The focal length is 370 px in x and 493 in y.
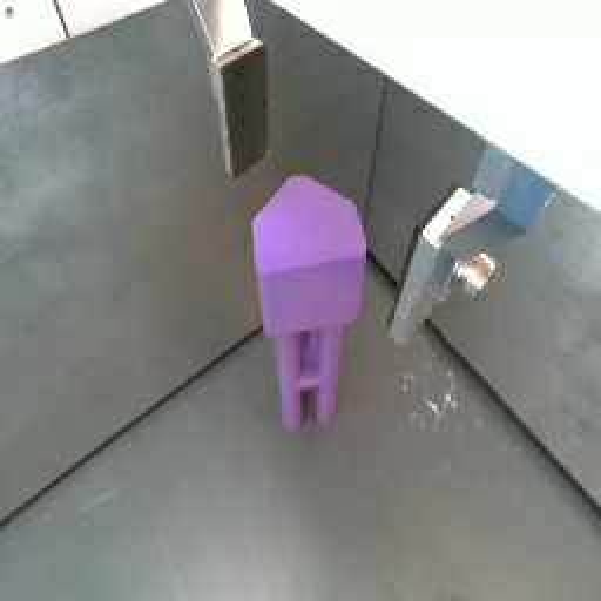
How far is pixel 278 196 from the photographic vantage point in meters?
0.191

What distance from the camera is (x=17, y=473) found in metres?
0.260

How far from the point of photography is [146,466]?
0.280 metres

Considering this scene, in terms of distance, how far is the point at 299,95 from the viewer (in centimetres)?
32.8

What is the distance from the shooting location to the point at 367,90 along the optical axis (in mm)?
357

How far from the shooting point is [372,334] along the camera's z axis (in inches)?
12.93

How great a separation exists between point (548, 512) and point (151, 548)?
27.7 centimetres

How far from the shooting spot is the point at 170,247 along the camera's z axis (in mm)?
292

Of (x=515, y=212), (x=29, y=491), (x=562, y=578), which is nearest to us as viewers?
(x=515, y=212)

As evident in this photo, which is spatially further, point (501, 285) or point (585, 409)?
point (501, 285)

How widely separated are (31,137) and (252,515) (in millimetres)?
251

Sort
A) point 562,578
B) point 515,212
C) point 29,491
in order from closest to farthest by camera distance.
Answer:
point 515,212 → point 562,578 → point 29,491

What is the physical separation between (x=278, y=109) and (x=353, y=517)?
0.837 ft

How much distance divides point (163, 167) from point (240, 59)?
0.586 feet

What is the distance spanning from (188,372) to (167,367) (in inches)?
0.68

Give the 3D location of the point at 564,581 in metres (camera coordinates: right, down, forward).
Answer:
(0.175, 0.135, 0.236)

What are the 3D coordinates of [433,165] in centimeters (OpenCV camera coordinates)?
(12.6, -9.3, 32.9)

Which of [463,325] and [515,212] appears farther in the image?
[463,325]

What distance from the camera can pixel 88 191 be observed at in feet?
0.876

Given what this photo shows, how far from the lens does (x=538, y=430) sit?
0.267 m

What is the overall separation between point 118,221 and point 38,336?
0.083 meters

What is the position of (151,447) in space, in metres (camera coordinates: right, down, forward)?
(-0.111, 0.085, 0.287)
